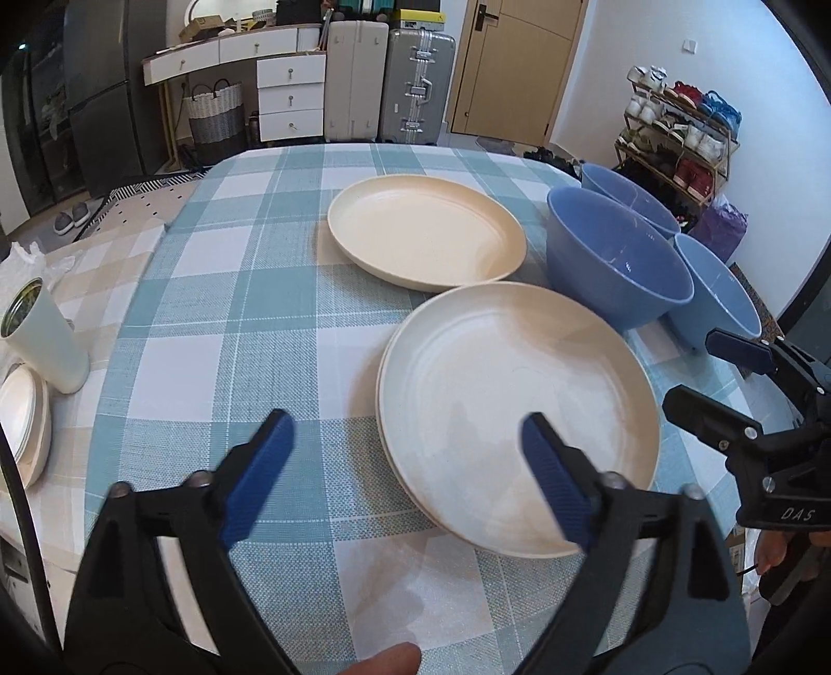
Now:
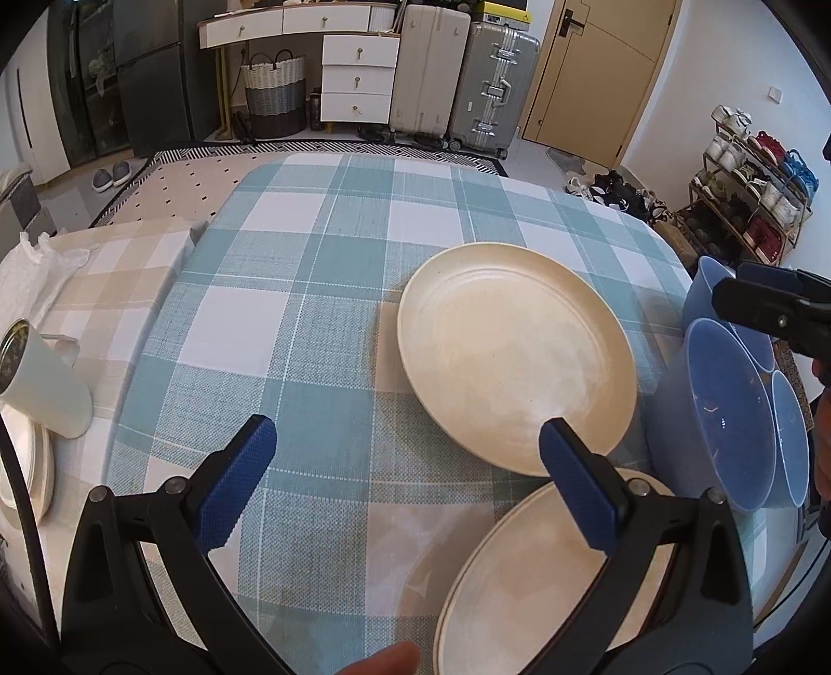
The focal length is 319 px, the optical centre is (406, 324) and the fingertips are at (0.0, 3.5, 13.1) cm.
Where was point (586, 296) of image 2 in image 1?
[485, 203]
